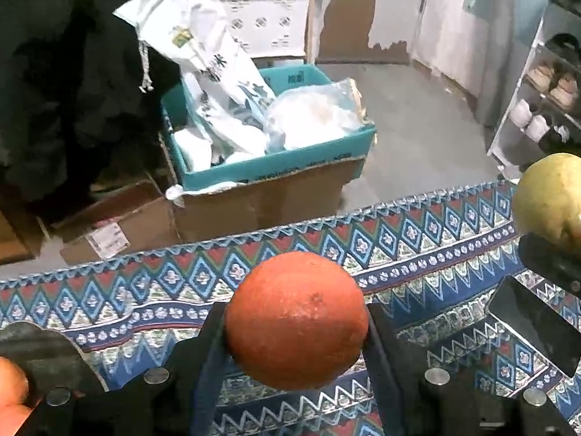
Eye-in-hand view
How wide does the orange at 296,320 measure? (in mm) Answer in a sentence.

The orange at 296,320 measures 45 millimetres across.

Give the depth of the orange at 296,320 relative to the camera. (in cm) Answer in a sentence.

The orange at 296,320 lies at roughly 9.4 centimetres from the camera.

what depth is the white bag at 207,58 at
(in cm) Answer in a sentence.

From the lens, the white bag at 207,58 is about 47.4 centimetres away.

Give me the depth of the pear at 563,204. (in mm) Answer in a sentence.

In camera coordinates, the pear at 563,204 has a depth of 121 millimetres.

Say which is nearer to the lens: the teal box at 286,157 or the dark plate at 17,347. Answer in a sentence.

Of the teal box at 286,157 and the dark plate at 17,347, nearest the camera position is the dark plate.

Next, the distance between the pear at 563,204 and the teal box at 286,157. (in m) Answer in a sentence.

A straight line from the pear at 563,204 to the teal box at 286,157 would be 0.452 metres long.

